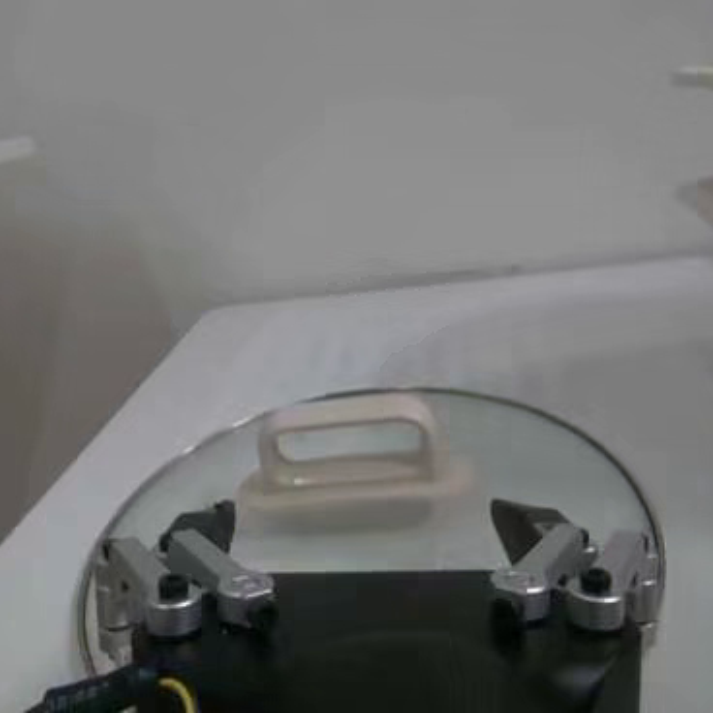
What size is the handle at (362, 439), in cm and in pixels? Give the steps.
Physical size ≈ 8.9 cm
Opposite edges: (258, 449), (441, 433)
Apparent size = sqrt((441 - 258)^2 + (449 - 433)^2) = 184 px
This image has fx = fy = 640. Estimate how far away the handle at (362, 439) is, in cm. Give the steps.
Distance = focal length * physical size / apparent size = 640 * 8.9 / 184 = 31.0 cm
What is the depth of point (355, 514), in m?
0.34
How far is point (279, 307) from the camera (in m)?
0.68
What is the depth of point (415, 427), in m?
0.31
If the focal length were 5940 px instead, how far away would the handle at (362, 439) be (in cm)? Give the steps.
Distance = focal length * physical size / apparent size = 5940 * 8.9 / 184 = 287.3 cm
